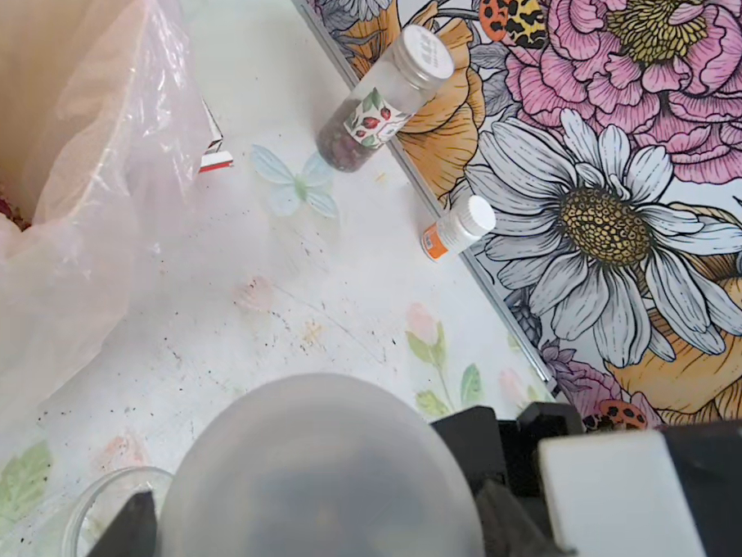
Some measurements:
A gripper closing on the small bottle at pixel (413, 67) needs an opening of about 6.3 cm.
In the real world, the longest dimension of the small bottle at pixel (413, 67) is about 17.7 cm.
